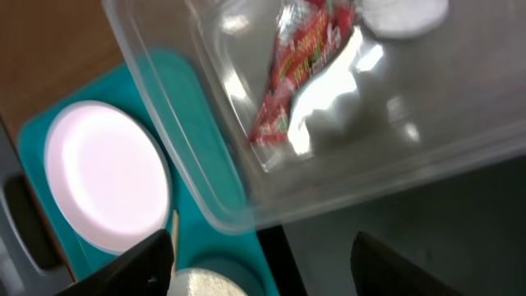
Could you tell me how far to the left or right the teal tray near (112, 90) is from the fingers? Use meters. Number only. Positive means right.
-0.174

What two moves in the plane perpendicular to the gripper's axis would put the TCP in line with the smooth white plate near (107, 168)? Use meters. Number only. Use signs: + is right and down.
(-0.193, 0.091)

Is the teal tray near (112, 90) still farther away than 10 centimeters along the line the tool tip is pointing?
Yes.

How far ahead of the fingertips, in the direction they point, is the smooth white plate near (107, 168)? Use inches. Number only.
8.5

